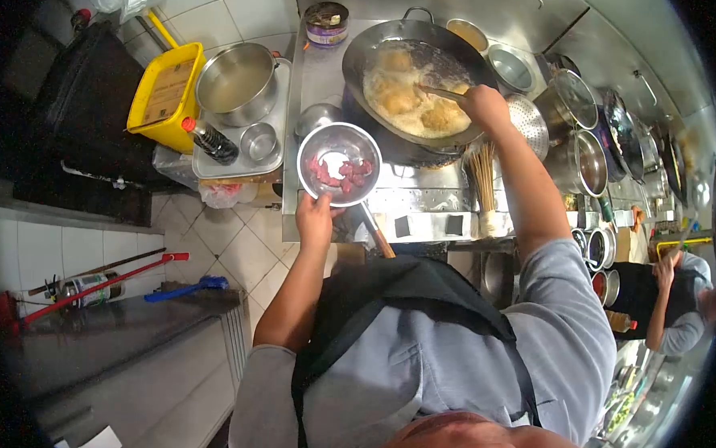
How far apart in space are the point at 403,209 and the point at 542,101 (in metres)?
0.665

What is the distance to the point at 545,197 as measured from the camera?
28.6 centimetres

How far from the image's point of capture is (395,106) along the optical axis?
58.5cm

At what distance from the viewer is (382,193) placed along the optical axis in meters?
0.710

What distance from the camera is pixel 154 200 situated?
124.1 cm

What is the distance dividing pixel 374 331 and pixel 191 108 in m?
0.990

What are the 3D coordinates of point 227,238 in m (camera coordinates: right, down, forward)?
(-0.773, 0.090, 1.319)

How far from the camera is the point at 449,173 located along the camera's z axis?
2.377ft

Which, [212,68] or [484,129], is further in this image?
[212,68]

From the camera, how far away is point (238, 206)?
1.354 meters

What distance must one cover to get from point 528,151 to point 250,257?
142.6cm

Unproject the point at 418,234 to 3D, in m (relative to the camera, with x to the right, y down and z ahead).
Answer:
(0.165, 0.030, 0.667)

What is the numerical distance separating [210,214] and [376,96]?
1.218 metres

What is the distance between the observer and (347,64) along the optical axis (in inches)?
21.72

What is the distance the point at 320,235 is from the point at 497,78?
2.986 ft

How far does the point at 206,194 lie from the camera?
0.804 meters

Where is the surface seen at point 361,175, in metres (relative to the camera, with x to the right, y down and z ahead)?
(0.008, -0.106, 0.537)

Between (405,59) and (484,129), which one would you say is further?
(405,59)

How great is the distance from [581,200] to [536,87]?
51.8cm

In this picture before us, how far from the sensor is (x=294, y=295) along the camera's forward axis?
399mm
